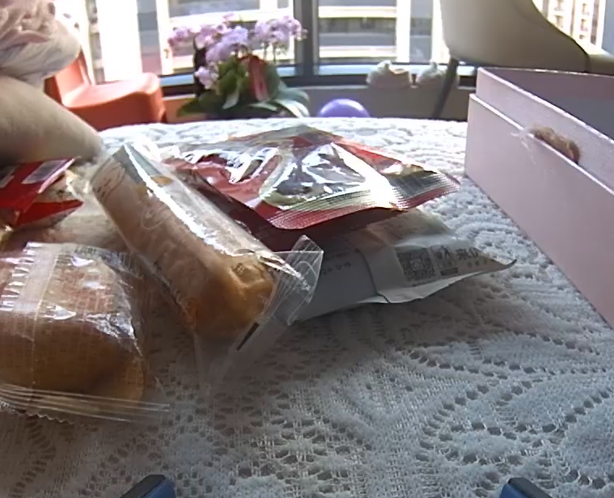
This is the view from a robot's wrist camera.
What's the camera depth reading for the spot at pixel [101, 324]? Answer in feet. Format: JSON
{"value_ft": 0.6}
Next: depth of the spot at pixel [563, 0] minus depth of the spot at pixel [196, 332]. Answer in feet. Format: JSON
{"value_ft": 6.8}
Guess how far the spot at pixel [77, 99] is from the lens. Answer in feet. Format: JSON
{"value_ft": 5.7}
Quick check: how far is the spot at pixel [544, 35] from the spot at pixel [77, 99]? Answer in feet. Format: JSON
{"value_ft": 4.5}
